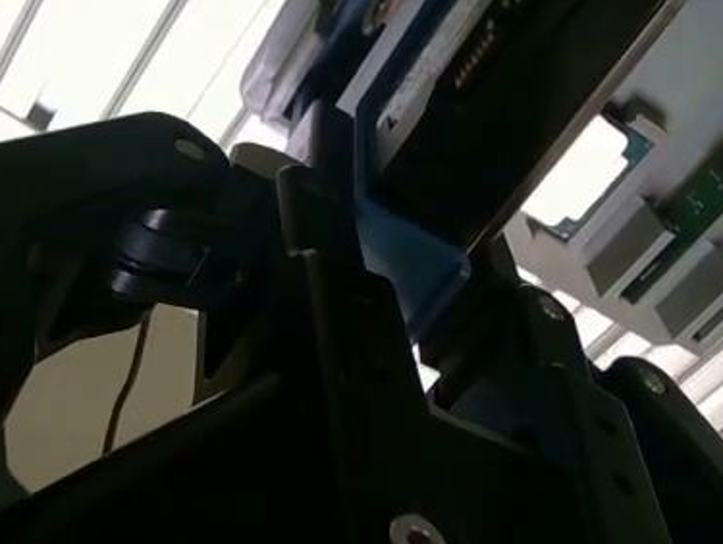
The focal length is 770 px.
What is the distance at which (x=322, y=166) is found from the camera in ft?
0.442

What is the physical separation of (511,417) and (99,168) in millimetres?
64

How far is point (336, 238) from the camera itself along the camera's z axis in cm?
10.9

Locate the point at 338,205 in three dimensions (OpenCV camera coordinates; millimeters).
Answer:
(-4, -10, 119)

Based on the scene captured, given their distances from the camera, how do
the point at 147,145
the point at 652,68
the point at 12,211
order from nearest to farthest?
the point at 12,211 < the point at 147,145 < the point at 652,68

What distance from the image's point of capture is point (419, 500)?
71mm

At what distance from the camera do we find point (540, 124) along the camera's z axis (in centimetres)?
12.8

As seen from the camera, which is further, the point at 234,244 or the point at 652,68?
the point at 652,68

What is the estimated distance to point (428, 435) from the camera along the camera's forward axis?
0.080m

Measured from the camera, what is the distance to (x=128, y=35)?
0.840 ft

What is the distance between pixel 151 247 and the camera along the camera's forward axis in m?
0.104

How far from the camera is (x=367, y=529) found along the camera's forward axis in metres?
0.066

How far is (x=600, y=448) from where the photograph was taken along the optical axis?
9.1 centimetres

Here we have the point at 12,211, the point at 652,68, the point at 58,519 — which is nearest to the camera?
the point at 58,519

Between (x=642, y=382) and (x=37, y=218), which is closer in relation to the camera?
(x=37, y=218)

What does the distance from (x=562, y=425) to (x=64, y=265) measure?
2.52 inches

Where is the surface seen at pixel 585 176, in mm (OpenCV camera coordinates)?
(77, -33, 260)

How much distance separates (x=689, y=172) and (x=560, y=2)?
17.3 cm

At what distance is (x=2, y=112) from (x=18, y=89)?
0.038 ft

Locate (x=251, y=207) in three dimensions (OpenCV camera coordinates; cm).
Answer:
(-1.6, -1.0, 11.3)

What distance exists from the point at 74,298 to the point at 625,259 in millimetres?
220

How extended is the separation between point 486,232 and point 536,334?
0.025m

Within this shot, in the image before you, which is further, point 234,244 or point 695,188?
point 695,188
